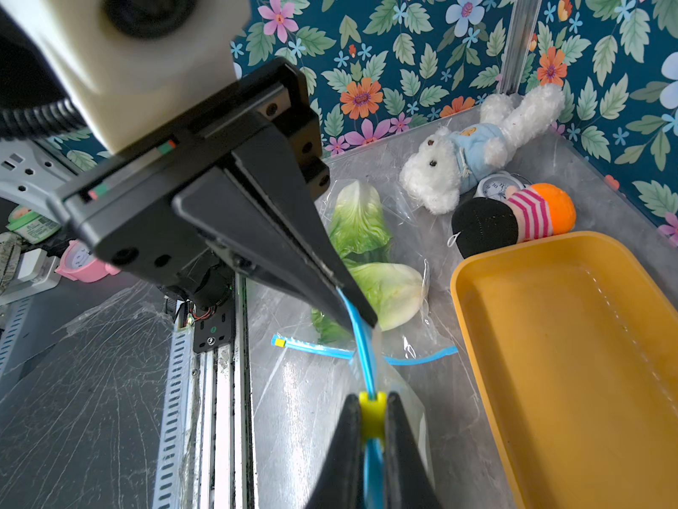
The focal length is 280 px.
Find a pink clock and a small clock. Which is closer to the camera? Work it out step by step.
Pink clock: at (83, 267), depth ≈ 59.7 cm
Small clock: at (493, 186), depth ≈ 52.2 cm
Compare the depths: 52.2 < 59.7
Closer to the camera: small clock
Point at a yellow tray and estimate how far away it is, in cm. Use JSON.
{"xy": [623, 423], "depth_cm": 34.9}
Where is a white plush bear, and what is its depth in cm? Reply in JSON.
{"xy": [453, 160], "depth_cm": 50.1}
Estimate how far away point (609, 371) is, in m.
0.379
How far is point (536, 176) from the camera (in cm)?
56.9
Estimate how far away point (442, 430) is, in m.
0.383
